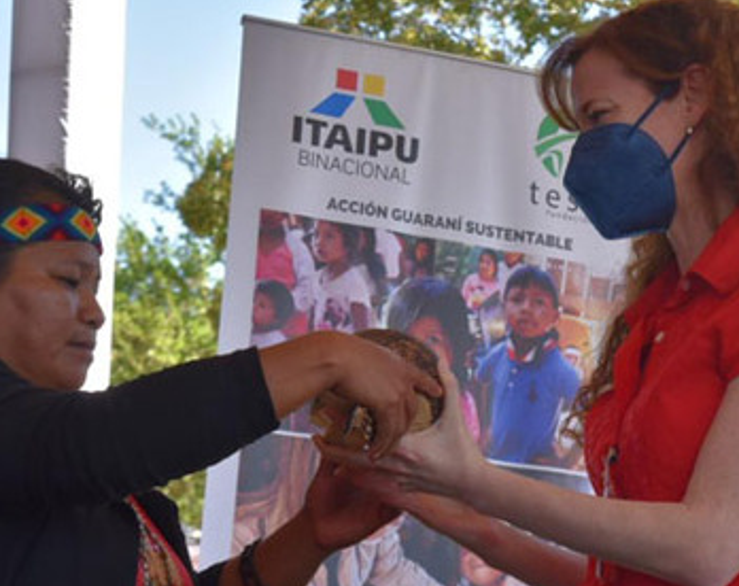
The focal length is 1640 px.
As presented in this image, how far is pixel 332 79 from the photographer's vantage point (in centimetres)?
474

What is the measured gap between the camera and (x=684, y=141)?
2.22m

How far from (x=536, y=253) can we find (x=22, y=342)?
282 cm

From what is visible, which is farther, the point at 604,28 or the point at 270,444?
the point at 270,444

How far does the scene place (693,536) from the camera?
6.26 feet

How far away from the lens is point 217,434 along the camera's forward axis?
182 cm

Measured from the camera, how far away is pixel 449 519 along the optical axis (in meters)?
2.42

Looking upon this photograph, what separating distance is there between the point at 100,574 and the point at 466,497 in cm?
47

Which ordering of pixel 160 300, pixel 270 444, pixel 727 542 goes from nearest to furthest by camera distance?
pixel 727 542, pixel 270 444, pixel 160 300

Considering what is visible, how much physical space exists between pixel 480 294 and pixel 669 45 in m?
2.59

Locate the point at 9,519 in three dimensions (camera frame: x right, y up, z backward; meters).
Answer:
(-0.44, -0.27, -1.98)

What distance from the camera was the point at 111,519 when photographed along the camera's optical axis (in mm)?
2126

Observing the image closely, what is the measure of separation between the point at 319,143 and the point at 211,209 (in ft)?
40.1

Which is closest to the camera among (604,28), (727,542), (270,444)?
(727,542)

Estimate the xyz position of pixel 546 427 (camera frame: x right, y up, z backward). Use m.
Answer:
(0.52, -0.39, -4.77)

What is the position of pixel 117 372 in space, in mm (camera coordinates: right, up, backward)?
(-4475, -1416, -29060)

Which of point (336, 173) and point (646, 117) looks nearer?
point (646, 117)

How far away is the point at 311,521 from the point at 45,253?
0.59 metres

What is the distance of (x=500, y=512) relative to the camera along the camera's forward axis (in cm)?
200

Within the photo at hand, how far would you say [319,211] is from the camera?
4671 mm

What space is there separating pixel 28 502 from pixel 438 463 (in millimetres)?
492

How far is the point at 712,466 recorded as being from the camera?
194 centimetres

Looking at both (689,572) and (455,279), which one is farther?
(455,279)
